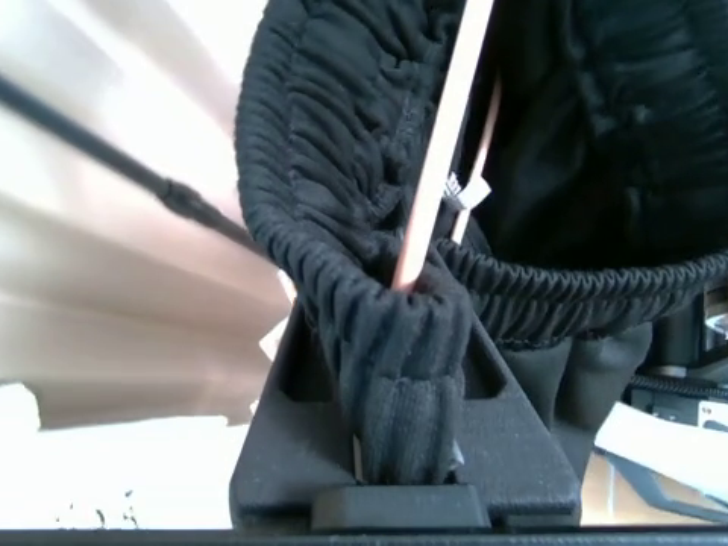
In this image, the depth of the surface at (x=628, y=442) is roughly 91.4 centimetres.
The vector from the surface at (x=669, y=373) to the surface at (x=628, y=442) has a length of 14.3 centimetres.
The estimated depth of the surface at (x=655, y=507) from the camera is 88.9 centimetres.
The surface at (x=678, y=150) and the surface at (x=655, y=507) sit about 93.7 centimetres from each other.
